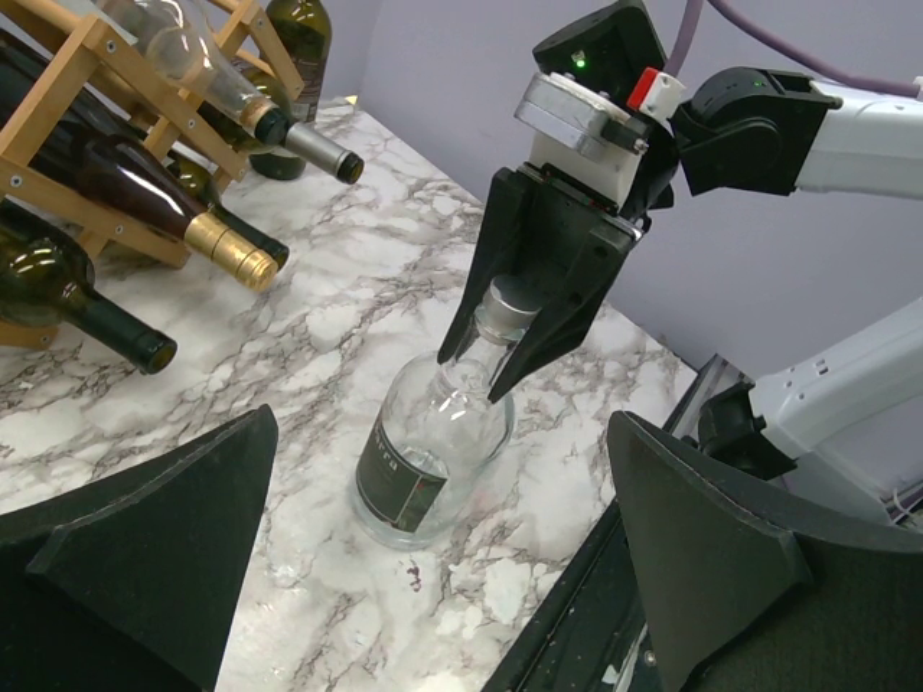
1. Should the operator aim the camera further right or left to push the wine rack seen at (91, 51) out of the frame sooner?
right
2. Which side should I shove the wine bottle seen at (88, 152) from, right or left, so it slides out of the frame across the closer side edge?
right
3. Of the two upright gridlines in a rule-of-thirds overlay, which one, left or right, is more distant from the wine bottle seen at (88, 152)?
right
